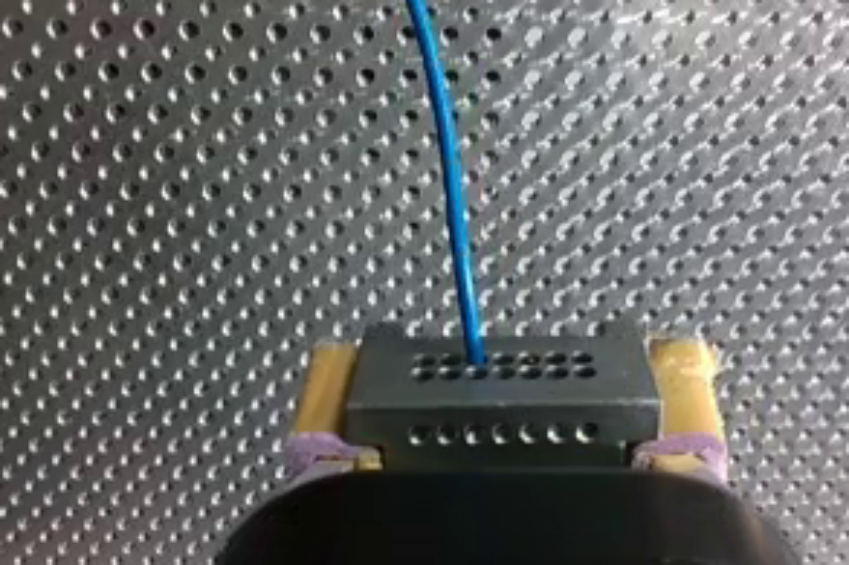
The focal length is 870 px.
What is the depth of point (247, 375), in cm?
49.0
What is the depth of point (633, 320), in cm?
48.0
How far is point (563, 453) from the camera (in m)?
0.114
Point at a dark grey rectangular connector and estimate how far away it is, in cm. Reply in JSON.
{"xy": [551, 407], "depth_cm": 11.1}
